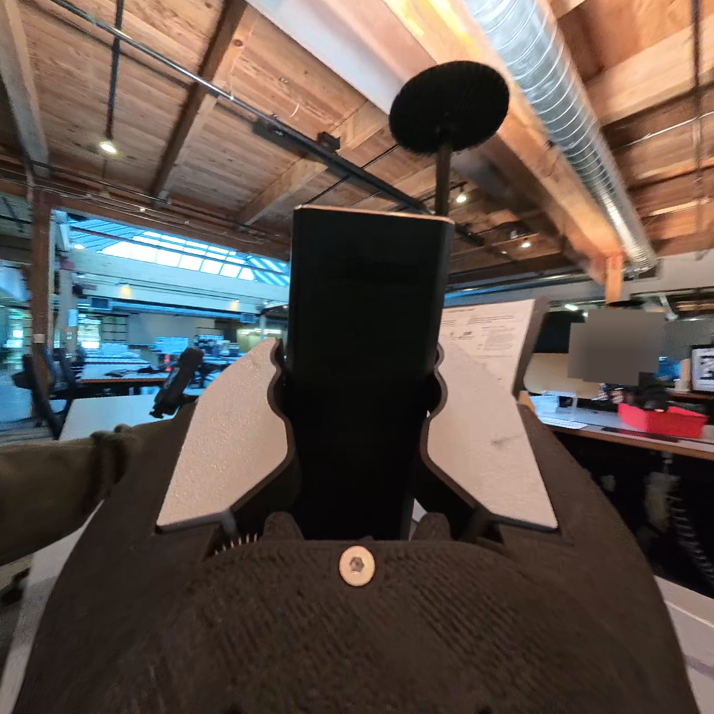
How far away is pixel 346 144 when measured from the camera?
3107mm

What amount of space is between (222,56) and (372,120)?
1.293 m

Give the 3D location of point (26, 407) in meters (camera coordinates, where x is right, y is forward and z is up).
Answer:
(-4.738, 4.301, -0.718)

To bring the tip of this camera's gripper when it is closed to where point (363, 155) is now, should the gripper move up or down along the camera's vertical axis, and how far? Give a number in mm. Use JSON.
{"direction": "up", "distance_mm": 2456}

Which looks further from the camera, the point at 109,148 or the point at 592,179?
the point at 109,148

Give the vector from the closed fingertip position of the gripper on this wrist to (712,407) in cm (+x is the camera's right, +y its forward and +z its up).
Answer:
(217.4, 168.6, -31.8)

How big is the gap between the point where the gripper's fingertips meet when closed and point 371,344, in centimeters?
4.8

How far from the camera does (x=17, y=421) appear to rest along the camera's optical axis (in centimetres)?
387.3

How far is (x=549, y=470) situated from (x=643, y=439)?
173.1cm

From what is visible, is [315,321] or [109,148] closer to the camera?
[315,321]

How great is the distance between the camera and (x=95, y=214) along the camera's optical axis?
432.1 centimetres

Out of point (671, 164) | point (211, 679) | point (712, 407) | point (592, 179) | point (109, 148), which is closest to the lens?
point (211, 679)

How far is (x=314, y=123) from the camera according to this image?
315.6 cm

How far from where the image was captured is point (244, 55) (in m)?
2.463

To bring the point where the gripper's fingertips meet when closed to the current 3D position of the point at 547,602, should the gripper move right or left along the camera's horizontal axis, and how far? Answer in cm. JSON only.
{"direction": "right", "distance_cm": 2.9}

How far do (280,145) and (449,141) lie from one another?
325.6 centimetres

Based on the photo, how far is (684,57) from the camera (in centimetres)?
216.4

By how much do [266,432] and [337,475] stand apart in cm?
4.1

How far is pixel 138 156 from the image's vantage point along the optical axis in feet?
12.531

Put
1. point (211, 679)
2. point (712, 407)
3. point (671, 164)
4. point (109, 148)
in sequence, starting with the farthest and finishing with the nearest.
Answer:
point (109, 148) > point (671, 164) > point (712, 407) > point (211, 679)

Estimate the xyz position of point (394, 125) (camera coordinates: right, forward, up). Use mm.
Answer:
(138, 1107, 857)

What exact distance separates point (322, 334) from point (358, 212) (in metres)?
0.038

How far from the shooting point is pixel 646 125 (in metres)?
3.058

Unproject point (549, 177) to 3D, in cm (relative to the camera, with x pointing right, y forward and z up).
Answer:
(192.7, 299.9, 180.0)

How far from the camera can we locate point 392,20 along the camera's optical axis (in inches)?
66.47

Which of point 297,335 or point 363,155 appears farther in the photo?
point 363,155

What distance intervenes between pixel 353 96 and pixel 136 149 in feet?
9.307
